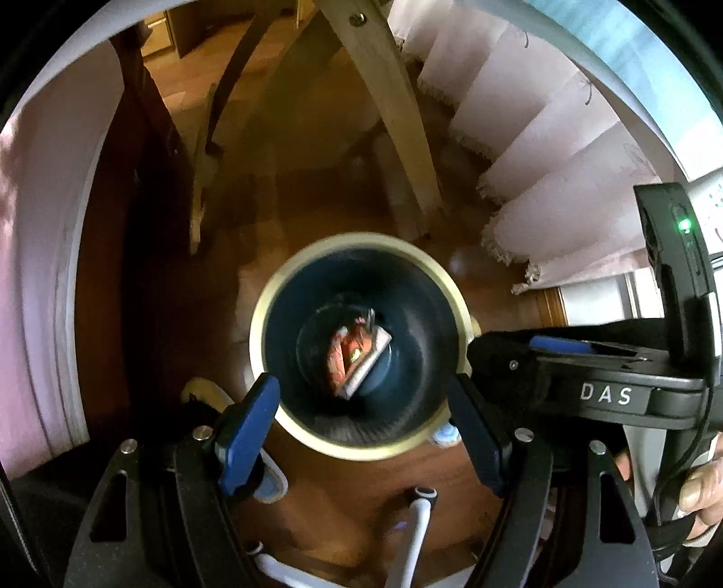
* **the point at 315,323 distance from viewpoint:** 477mm
* **the point at 297,388 or the point at 455,352 nearer camera:** the point at 455,352
* **the wrapper near 355,360 depth estimate:** 432mm
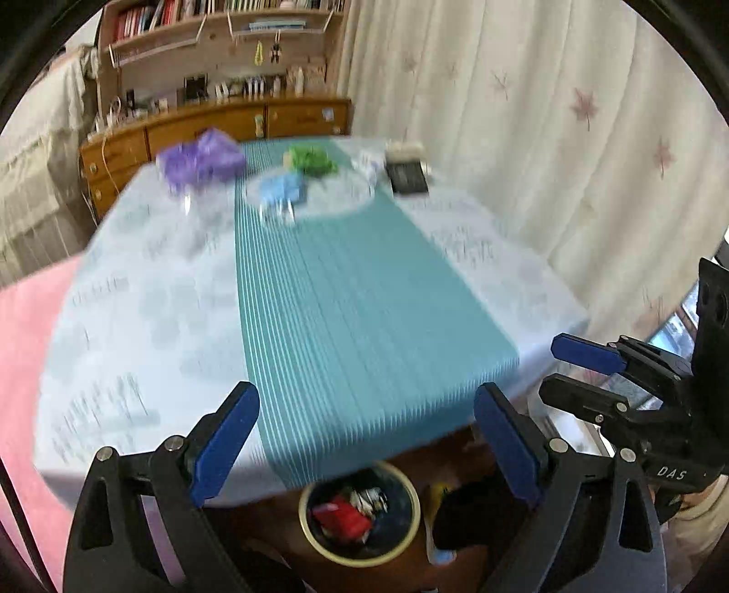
* **the point at 541,152 distance from viewpoint:** 352mm
* **the point at 503,398 or the teal runner near 346,297 nearer camera:** the point at 503,398
* **the table near 151,319 depth estimate:** 198mm
